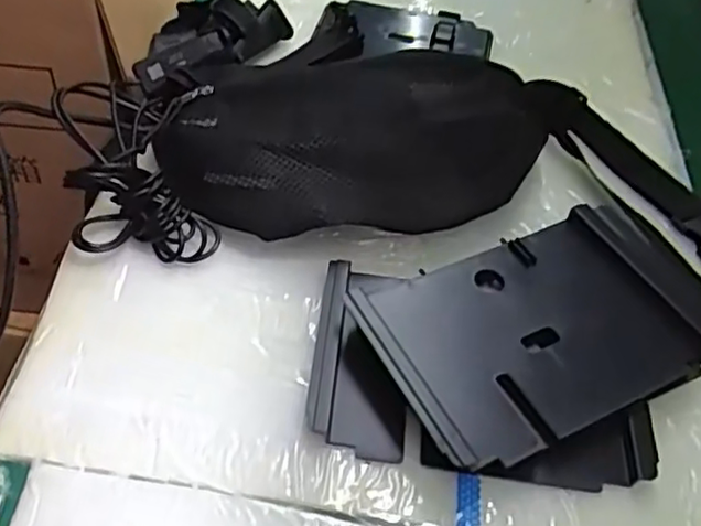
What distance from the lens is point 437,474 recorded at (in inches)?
15.25

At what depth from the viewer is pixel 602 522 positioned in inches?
14.87

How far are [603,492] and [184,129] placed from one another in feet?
1.120

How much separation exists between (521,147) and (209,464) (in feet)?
0.992

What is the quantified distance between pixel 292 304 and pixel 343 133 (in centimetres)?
11.6

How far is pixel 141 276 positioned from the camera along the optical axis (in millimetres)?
457

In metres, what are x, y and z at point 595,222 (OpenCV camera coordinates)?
(0.160, -0.027, 0.475)

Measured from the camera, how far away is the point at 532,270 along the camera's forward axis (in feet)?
1.494

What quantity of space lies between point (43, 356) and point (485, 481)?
0.861ft

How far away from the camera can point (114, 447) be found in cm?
38.3

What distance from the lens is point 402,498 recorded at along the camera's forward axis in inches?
14.88

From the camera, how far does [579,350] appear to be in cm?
41.8

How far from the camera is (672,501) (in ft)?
1.265

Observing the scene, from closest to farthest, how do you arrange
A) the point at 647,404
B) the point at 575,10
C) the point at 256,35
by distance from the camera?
1. the point at 647,404
2. the point at 256,35
3. the point at 575,10

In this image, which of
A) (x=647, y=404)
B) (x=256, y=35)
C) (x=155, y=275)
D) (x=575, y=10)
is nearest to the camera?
(x=647, y=404)

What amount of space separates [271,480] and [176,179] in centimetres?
24.1

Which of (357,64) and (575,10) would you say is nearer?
(357,64)

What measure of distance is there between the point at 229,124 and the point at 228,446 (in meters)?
0.215

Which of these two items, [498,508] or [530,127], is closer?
[498,508]

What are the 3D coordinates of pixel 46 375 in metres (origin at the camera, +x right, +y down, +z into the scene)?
(-0.177, 0.065, 0.412)

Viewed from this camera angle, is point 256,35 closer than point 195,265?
No

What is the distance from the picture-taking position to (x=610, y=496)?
0.386m

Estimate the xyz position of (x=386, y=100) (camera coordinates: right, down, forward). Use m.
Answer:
(0.023, -0.105, 0.461)
